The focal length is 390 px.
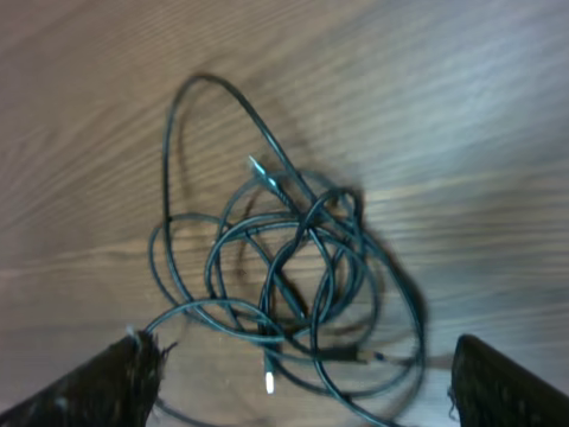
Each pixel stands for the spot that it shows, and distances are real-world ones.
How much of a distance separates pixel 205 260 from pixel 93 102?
17.8 cm

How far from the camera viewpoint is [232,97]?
0.952ft

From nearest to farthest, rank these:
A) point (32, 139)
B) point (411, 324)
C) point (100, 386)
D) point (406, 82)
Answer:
1. point (100, 386)
2. point (406, 82)
3. point (411, 324)
4. point (32, 139)

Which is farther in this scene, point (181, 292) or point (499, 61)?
point (181, 292)

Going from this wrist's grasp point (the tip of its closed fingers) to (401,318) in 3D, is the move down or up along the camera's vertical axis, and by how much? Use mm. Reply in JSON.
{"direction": "down", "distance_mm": 37}

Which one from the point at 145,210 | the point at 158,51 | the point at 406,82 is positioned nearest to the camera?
the point at 406,82

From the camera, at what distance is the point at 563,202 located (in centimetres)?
20.4

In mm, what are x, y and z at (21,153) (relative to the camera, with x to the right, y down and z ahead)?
(-270, -62, 412)

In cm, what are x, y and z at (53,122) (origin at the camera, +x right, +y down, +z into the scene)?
(-22.1, -8.7, 38.3)

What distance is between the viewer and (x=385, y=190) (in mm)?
248

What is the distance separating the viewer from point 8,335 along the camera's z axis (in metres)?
0.47

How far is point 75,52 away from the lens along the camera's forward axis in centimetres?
35.7

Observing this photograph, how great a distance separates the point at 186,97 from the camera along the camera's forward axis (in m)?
0.31

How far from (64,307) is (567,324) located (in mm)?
445

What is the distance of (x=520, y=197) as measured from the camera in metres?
0.21

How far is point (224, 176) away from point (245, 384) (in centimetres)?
17.4

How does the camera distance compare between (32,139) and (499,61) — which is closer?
(499,61)

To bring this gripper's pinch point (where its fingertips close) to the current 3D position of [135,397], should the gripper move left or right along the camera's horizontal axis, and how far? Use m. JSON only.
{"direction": "left", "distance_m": 0.037}

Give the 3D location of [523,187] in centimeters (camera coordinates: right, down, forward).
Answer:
(13.8, -1.5, 21.2)

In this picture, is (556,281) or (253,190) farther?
(253,190)

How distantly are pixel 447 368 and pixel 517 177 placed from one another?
131 millimetres

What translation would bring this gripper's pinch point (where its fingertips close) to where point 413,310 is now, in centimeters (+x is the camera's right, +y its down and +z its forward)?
(7.8, 2.9, 15.2)

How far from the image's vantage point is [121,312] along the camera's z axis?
1.242 feet

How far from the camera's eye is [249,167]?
292 millimetres

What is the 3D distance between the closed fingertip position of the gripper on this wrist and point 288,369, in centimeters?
22.6

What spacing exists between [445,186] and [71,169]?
0.34 meters

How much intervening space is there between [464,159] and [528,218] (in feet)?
0.16
